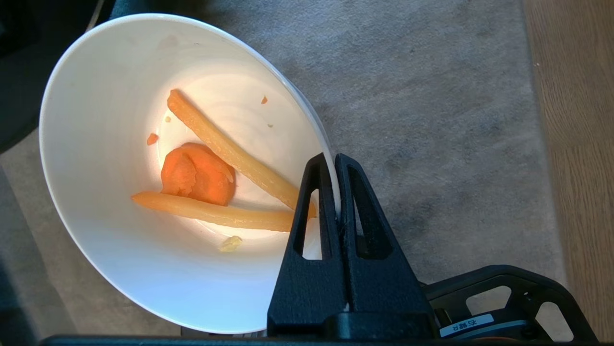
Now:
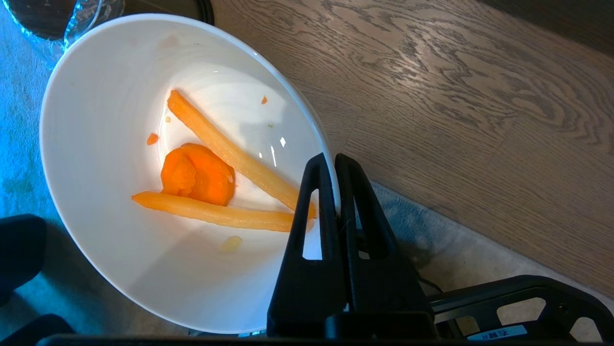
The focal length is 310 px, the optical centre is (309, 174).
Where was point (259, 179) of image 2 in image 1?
moved
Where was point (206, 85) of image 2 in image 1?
moved
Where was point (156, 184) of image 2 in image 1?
moved
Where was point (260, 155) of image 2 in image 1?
moved
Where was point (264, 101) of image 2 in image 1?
moved
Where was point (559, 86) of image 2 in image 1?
out of view
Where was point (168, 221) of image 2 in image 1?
moved
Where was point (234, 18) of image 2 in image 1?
out of view
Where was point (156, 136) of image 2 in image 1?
moved
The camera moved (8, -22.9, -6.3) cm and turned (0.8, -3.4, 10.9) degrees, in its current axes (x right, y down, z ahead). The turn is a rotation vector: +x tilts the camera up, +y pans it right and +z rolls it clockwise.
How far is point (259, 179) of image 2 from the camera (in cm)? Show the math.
Same point in image 1: it moved, so can't triangulate
Estimated depth ≈ 14.2 cm
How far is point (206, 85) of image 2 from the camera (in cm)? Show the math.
Same point in image 1: it moved, so can't triangulate
Estimated depth ≈ 13.8 cm
